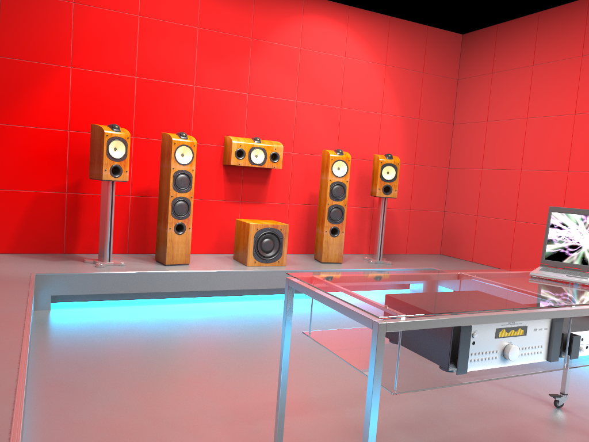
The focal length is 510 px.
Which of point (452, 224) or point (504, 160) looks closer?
point (504, 160)

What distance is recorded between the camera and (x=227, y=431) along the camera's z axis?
202 cm

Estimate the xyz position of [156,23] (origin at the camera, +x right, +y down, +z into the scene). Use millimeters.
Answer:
(-1161, -1665, 4299)

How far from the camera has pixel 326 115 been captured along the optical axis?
5093 millimetres

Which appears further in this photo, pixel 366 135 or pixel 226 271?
pixel 366 135

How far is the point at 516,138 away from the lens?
16.5 feet

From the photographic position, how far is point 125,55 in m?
4.22

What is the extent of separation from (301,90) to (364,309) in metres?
3.91

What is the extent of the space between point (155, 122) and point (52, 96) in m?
0.81

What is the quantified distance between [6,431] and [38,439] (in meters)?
0.49

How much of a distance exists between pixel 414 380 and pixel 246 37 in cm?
393

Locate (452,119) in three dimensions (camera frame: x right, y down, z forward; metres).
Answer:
(1.80, -1.15, 5.81)

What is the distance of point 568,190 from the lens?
14.8 ft

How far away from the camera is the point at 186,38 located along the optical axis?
14.5 ft

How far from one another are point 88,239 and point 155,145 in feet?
3.18

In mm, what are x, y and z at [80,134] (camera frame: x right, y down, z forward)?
(-1737, -702, 4135)

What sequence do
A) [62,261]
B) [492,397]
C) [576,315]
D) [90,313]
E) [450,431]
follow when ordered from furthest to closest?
[62,261]
[90,313]
[492,397]
[450,431]
[576,315]

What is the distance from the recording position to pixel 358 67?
5196mm

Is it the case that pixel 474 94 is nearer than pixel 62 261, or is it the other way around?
pixel 62 261

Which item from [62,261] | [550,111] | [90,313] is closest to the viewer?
[90,313]

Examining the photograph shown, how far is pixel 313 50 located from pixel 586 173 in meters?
2.70

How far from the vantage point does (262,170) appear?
4.86 m

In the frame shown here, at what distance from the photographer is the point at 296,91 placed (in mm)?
4925
